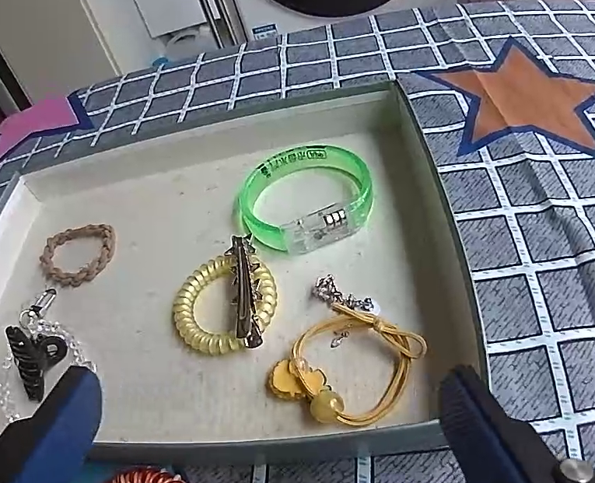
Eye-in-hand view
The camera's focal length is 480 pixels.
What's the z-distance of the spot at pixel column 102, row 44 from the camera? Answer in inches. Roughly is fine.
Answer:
Around 37 in
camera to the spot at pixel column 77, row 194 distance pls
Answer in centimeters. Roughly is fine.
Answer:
Around 33 cm
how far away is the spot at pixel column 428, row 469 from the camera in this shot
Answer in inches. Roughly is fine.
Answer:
Around 7 in
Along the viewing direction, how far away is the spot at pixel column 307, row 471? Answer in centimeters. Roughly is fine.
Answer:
Around 18 cm
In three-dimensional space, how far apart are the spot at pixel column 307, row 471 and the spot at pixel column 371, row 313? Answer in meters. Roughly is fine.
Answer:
Around 0.07 m
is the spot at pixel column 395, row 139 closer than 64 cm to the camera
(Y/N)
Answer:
Y
